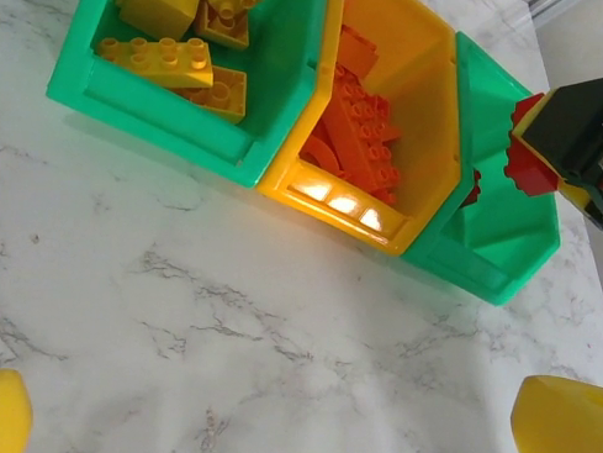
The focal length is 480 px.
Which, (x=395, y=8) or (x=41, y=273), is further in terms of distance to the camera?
(x=395, y=8)

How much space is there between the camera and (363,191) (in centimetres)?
31.2

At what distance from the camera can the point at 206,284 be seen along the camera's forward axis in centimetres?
27.7

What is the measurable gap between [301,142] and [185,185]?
0.07 metres

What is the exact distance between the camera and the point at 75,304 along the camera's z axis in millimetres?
230

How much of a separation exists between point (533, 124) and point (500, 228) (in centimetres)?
13.6

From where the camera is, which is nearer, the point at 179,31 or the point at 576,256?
the point at 179,31

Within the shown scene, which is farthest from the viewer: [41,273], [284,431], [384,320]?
[384,320]

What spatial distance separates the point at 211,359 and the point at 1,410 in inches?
7.46

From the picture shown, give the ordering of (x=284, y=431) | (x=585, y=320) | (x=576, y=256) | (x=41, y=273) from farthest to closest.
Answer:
1. (x=576, y=256)
2. (x=585, y=320)
3. (x=284, y=431)
4. (x=41, y=273)

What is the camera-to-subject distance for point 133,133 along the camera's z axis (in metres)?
0.25

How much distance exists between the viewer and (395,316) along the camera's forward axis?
36.4 cm

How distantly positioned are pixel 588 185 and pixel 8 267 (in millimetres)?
300

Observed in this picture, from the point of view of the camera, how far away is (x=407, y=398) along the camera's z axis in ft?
1.14

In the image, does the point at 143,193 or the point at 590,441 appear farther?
the point at 143,193

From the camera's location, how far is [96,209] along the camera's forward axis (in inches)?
9.88

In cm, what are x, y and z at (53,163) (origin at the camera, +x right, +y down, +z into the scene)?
(-13.0, -3.3, 24.4)

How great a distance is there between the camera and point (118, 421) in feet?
0.74

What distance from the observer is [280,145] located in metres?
0.27

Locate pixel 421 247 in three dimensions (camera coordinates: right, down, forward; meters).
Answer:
(0.082, 0.015, 0.341)

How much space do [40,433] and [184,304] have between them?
0.09m

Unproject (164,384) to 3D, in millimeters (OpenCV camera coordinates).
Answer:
(-72, 82, 244)

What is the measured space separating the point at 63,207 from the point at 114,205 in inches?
1.04
